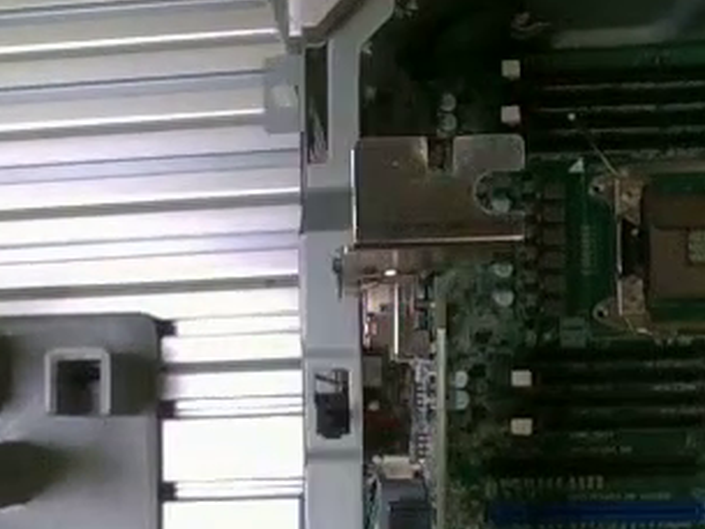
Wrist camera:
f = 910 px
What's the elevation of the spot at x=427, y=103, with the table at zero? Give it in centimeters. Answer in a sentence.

The spot at x=427, y=103 is 2.7 centimetres above the table.

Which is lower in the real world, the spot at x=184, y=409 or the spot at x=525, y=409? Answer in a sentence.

Of the spot at x=184, y=409 and the spot at x=525, y=409, the spot at x=184, y=409 is lower.

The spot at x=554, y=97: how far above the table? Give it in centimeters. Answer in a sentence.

The spot at x=554, y=97 is 2.9 centimetres above the table.

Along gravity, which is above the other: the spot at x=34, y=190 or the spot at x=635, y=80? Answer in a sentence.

Of the spot at x=34, y=190 and the spot at x=635, y=80, the spot at x=635, y=80 is higher.

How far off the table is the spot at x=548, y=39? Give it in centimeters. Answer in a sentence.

The spot at x=548, y=39 is 3.0 centimetres above the table.

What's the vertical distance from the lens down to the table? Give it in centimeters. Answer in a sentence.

The lens's height over the table is 43.3 centimetres.

